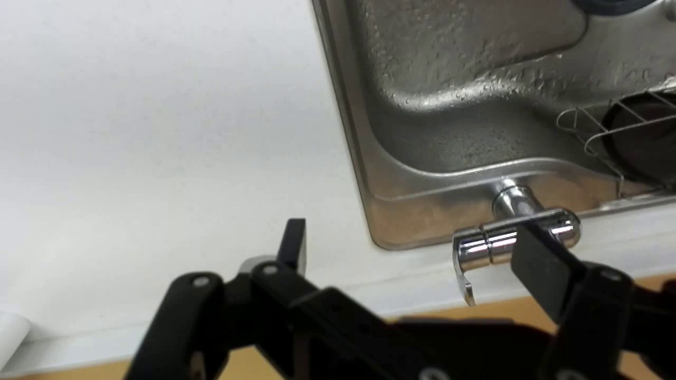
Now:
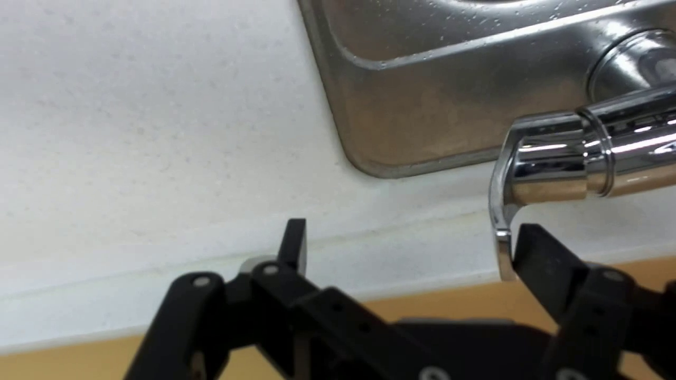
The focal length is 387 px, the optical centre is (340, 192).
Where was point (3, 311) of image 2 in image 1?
hidden
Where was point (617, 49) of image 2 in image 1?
[505, 192]
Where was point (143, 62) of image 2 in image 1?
[284, 200]
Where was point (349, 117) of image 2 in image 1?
[375, 221]
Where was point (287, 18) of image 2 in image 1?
[351, 184]
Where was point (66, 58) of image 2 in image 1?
[249, 199]
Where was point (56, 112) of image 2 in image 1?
[235, 220]
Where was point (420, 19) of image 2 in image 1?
[409, 180]
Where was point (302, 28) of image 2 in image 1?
[357, 188]
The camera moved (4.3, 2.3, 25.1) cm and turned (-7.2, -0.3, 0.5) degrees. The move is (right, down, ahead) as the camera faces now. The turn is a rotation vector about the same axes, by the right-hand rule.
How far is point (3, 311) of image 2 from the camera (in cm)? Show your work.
In image 1: hidden, so can't triangulate
Depth by eye ≈ 36.5 cm
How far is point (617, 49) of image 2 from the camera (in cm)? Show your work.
In image 1: (505, 192)
Lens distortion: small
With the camera's turn undone = (505, 192) rotated by (7.2, 0.3, -0.5) degrees = (509, 142)
Parallax in x = 509 − 617 = -108 px
Pixels from centre = 509 − 340 = 169 px
Depth = (focal length × move right − pixels from centre × move ahead) ÷ parallax = (387 × 4.3 − 169 × 25.1) ÷ (-108) = (1664.1 − 4241.9) ÷ (-108) = -2577.8 ÷ (-108) = 23.9 cm
